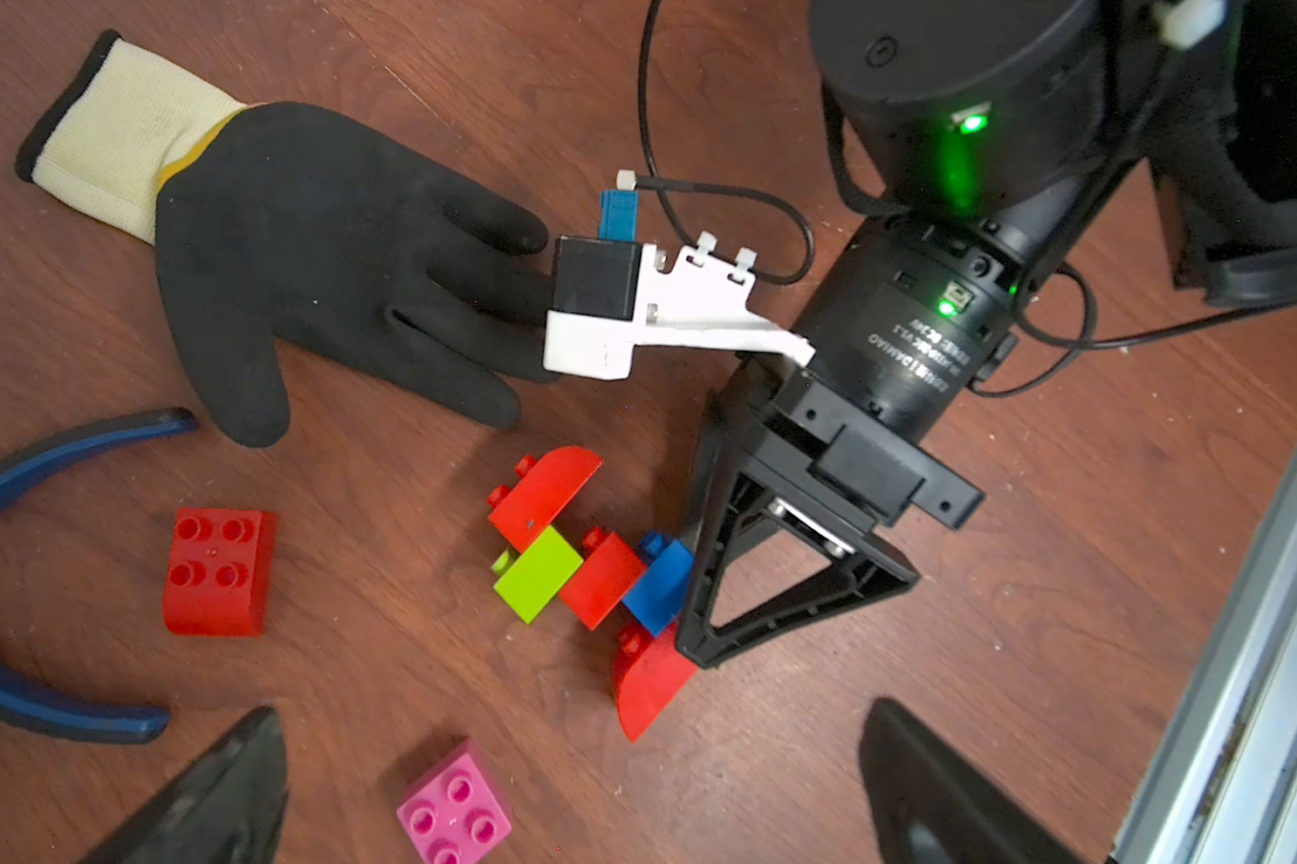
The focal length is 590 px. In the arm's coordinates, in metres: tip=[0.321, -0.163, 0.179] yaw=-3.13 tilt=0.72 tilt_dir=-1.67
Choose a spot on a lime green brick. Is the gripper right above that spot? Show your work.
Lime green brick: at (531, 581)
Spot straight below the gripper: (547, 613)
Error right in the image ≈ -0.006 m
Error up in the image ≈ 0.011 m
Image right, in the arm's axes = (cos(yaw), sin(yaw)) = (cos(-3.13), sin(-3.13)) = (-1.000, -0.012)
Image up, in the arm's axes = (-sin(yaw), cos(yaw)) = (0.012, -1.000)
Move = error right × image right + error up × image up = -0.006 × (-1.000, -0.012) + 0.011 × (0.012, -1.000) = (0.006, -0.011) m
Target = tip + move = (0.321, -0.163) + (0.006, -0.011) = (0.327, -0.174) m
Length of the move = √(0.006² + (-0.011)²) = 0.013 m
Lined up (within 0.02 m)? 0.013 < 0.02, so yes
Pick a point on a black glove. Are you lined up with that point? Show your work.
Black glove: at (326, 239)
Spot straight below the gripper: (547, 613)
Error right in the image ≈ -0.097 m
Error up in the image ≈ 0.146 m
Image right, in the arm's axes = (cos(yaw), sin(yaw)) = (cos(-3.13), sin(-3.13)) = (-1.000, -0.012)
Image up, in the arm's axes = (-sin(yaw), cos(yaw)) = (0.012, -1.000)
Move = error right × image right + error up × image up = -0.097 × (-1.000, -0.012) + 0.146 × (0.012, -1.000) = (0.099, -0.145) m
Target = tip + move = (0.321, -0.163) + (0.099, -0.145) = (0.420, -0.308) m
Length of the move = √(0.099² + (-0.145)²) = 0.176 m
Lined up (within 0.02 m)? 0.176 ≥ 0.02, so no
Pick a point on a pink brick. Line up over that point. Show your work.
Pink brick: at (455, 818)
Spot straight below the gripper: (547, 613)
Error right in the image ≈ -0.034 m
Error up in the image ≈ -0.070 m
Image right, in the arm's axes = (cos(yaw), sin(yaw)) = (cos(-3.13), sin(-3.13)) = (-1.000, -0.012)
Image up, in the arm's axes = (-sin(yaw), cos(yaw)) = (0.012, -1.000)
Move = error right × image right + error up × image up = -0.034 × (-1.000, -0.012) + (-0.070) × (0.012, -1.000) = (0.033, 0.070) m
Target = tip + move = (0.321, -0.163) + (0.033, 0.070) = (0.354, -0.093) m
Length of the move = √(0.033² + 0.070²) = 0.077 m
Lined up before moving (within 0.02 m)? 0.077 ≥ 0.02, so no
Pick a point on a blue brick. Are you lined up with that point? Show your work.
Blue brick: at (653, 600)
Spot straight below the gripper: (547, 613)
Error right in the image ≈ 0.042 m
Error up in the image ≈ 0.004 m
Image right, in the arm's axes = (cos(yaw), sin(yaw)) = (cos(-3.13), sin(-3.13)) = (-1.000, -0.012)
Image up, in the arm's axes = (-sin(yaw), cos(yaw)) = (0.012, -1.000)
Move = error right × image right + error up × image up = 0.042 × (-1.000, -0.012) + 0.004 × (0.012, -1.000) = (-0.042, -0.005) m
Target = tip + move = (0.321, -0.163) + (-0.042, -0.005) = (0.279, -0.168) m
Length of the move = √((-0.042)² + (-0.005)²) = 0.042 m
Lined up (within 0.02 m)? 0.042 ≥ 0.02, so no
